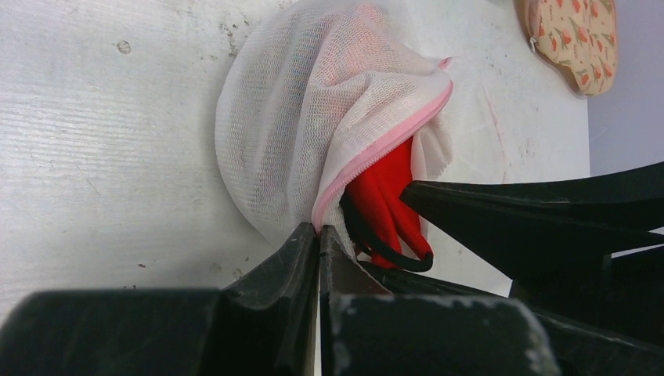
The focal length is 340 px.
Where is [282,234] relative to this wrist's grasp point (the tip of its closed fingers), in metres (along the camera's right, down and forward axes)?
(-0.019, 0.004, 0.021)

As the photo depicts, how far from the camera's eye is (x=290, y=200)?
15.4cm

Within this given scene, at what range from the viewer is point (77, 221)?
0.164m

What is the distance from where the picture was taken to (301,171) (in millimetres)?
147

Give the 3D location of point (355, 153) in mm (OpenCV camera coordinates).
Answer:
(10, -15, 130)

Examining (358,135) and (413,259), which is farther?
(413,259)

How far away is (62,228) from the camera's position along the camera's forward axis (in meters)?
0.161

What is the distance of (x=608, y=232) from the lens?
0.134m

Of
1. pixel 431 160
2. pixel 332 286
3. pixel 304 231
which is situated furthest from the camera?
pixel 431 160

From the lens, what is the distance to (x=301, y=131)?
0.486ft

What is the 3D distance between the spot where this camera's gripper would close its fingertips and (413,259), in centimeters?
5.2

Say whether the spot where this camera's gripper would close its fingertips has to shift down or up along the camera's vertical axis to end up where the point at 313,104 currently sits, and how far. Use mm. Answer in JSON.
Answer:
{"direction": "up", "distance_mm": 54}

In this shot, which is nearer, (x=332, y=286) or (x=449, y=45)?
(x=332, y=286)

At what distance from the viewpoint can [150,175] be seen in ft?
0.605

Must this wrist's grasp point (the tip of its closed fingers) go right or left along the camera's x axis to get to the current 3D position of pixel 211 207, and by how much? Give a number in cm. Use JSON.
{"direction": "left", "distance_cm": 6.7}

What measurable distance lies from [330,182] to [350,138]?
0.064ft

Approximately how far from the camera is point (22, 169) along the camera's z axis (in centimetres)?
15.3

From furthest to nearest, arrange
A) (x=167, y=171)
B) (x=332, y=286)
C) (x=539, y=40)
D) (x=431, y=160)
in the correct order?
(x=539, y=40) > (x=431, y=160) > (x=167, y=171) > (x=332, y=286)

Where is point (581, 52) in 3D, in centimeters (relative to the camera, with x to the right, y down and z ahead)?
(39.2, -21.7, 52.2)

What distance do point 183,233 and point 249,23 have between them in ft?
0.462

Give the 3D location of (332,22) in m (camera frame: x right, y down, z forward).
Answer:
(0.001, -0.080, 0.160)

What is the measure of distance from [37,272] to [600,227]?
247 mm

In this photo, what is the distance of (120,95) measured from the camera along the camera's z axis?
6.95 inches

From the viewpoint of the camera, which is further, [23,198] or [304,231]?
[23,198]

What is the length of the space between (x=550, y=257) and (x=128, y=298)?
17.7cm

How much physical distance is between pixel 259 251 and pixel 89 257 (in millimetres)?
92

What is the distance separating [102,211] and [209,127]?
7.3 centimetres
